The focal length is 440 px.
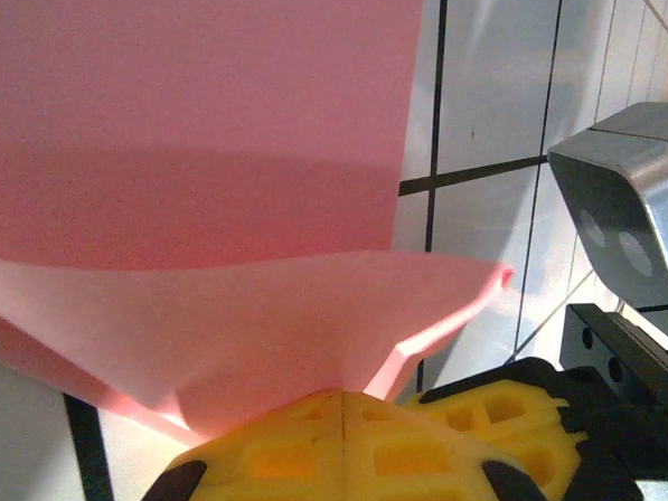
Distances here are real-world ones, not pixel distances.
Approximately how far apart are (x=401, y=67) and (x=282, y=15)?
0.039 m

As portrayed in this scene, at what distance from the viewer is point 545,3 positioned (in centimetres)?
17.1

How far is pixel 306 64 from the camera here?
0.275ft

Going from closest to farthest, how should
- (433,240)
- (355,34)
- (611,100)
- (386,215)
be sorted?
1. (355,34)
2. (386,215)
3. (433,240)
4. (611,100)

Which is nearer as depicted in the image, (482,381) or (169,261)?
(169,261)

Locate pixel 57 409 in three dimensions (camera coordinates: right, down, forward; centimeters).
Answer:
(-3.9, 2.2, 6.1)

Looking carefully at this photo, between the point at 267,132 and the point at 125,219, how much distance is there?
0.030m

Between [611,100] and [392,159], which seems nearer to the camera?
[392,159]

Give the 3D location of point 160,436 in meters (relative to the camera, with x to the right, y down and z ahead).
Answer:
(-0.030, 0.032, 0.074)

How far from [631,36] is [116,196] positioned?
366mm

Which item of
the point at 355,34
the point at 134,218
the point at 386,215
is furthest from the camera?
the point at 386,215

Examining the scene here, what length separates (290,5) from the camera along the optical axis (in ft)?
0.257

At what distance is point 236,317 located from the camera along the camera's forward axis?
0.240ft

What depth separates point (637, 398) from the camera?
109 millimetres

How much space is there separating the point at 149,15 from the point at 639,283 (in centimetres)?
10.6

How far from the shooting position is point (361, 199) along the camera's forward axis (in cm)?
10.5

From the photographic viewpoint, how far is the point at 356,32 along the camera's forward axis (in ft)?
0.304

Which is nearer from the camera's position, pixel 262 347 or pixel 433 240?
pixel 262 347

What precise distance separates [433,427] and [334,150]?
0.188ft

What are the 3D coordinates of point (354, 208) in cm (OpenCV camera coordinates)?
(0.5, -1.0, 10.4)

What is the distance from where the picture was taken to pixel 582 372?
122 millimetres

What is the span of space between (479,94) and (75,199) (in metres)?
0.125

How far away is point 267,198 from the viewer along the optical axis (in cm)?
8.3
